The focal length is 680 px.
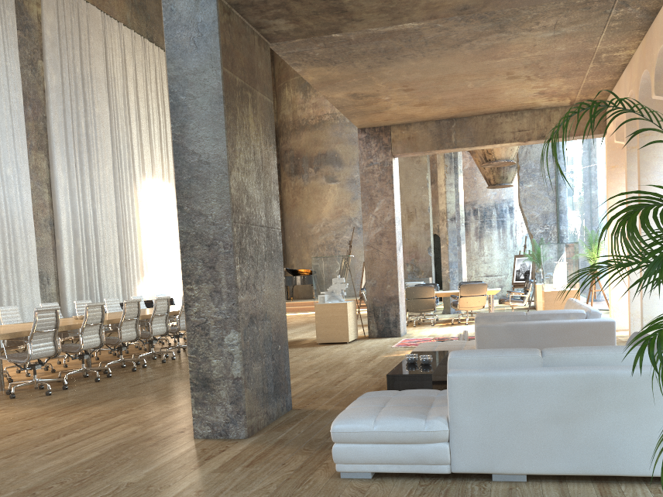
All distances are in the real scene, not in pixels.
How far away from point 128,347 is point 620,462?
11441 mm

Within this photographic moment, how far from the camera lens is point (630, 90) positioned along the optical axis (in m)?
9.51

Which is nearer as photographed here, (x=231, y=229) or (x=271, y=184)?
(x=231, y=229)

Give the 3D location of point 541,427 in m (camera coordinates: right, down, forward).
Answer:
(1.14, 0.97, 3.60)

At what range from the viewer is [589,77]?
33.3 feet

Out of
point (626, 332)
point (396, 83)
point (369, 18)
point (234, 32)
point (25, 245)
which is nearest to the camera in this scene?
point (234, 32)

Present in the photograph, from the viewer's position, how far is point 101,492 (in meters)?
3.87

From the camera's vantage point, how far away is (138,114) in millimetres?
20773

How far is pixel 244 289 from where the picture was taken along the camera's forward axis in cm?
522

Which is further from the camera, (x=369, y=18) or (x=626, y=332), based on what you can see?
(x=626, y=332)

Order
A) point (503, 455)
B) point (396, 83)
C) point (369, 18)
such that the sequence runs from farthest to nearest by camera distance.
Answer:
1. point (396, 83)
2. point (369, 18)
3. point (503, 455)

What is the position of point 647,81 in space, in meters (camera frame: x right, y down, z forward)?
(3.96, -2.07, 8.79)

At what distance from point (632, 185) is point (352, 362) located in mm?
4726

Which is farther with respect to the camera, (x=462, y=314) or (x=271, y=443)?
(x=462, y=314)

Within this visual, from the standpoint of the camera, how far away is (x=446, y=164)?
60.4ft

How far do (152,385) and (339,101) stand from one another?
5.22 m

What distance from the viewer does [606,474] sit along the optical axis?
3.51 meters

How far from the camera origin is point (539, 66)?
9520 mm

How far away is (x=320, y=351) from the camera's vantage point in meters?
10.8

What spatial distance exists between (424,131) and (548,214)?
7.00 m

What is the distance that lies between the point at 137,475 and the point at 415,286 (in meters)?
10.7

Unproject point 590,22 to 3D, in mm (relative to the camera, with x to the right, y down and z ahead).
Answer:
(2887, -2500, 7907)

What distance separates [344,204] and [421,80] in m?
16.9
